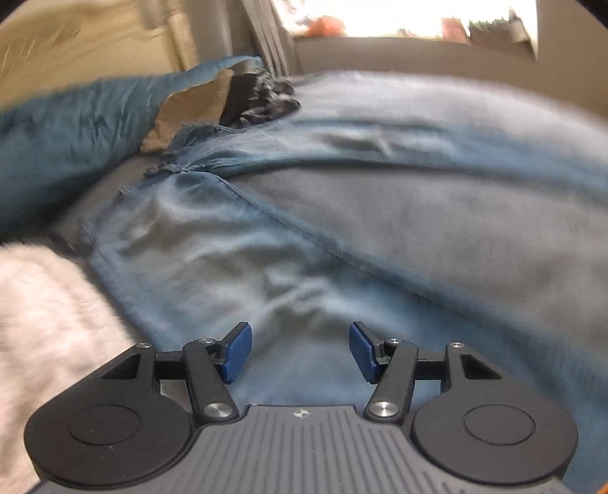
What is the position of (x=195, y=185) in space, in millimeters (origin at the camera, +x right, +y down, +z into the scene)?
(-142, -94, 351)

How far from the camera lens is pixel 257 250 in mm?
259

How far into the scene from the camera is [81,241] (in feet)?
1.166

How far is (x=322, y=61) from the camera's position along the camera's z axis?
4.610ft

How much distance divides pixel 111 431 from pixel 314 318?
16.6 cm

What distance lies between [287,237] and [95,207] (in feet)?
1.360

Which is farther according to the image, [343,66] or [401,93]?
[343,66]

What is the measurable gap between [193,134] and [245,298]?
45.9 cm

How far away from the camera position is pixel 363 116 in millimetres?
475

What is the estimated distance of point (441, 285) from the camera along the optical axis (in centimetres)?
19.7

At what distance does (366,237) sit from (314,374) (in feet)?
0.436

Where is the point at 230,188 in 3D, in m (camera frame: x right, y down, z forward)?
(-0.088, -0.083, 0.332)

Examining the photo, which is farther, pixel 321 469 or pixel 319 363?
pixel 319 363

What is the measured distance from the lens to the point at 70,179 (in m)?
0.494

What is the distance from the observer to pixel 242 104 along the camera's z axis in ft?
1.969

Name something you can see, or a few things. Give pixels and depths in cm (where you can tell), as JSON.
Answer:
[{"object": "jeans", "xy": [227, 258], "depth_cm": 26.0}, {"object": "bright windowsill", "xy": [418, 34], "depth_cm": 104.0}, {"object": "white fluffy sleeve", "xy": [41, 326]}]

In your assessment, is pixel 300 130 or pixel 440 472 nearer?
pixel 440 472

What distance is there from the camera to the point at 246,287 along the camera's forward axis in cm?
23.4
